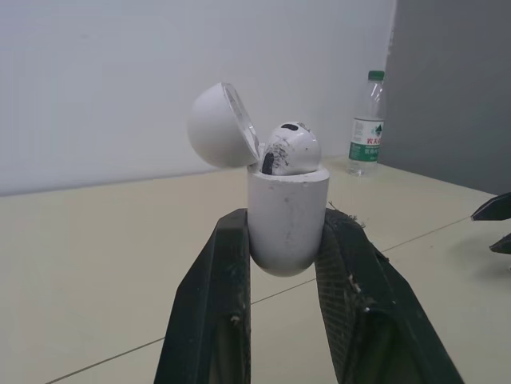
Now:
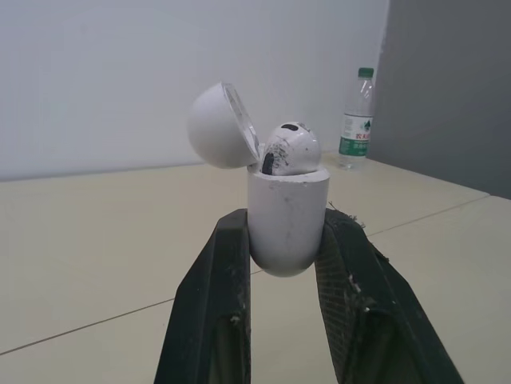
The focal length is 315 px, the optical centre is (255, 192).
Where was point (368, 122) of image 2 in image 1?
[379, 127]
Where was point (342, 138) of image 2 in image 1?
[352, 143]
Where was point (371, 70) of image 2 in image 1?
[382, 72]
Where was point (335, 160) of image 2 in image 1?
[345, 166]
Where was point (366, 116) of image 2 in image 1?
[376, 120]
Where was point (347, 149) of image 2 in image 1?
[358, 154]
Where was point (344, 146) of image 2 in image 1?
[354, 151]
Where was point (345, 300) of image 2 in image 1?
on the gripper
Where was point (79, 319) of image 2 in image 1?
[83, 357]
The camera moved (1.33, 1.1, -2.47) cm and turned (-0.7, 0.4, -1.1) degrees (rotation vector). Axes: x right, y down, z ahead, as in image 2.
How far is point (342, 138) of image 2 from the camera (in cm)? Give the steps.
In image 1: (352, 143)
Lens distortion: small
Without the rotation = (352, 143) rotated by (0.7, -0.4, 1.1) degrees = (351, 141)
Shift in x = 351 - 342 = 9 px, too small to triangulate
Depth ≈ 72.5 cm
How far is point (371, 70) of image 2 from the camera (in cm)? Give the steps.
In image 1: (382, 72)
Lens distortion: small
Without the rotation = (382, 72) rotated by (0.7, -0.4, 1.1) degrees = (382, 70)
Shift in x = 382 - 371 = 11 px
Pixels from centre = 382 - 255 = 127 px
Depth = (focal length · move right - pixels from centre · move ahead) / shift = (315 · 1.33 - 127 · (-2.47)) / 11 = (418.95 - (-313.69)) / 11 = 732.64 / 11 = 66.6 cm
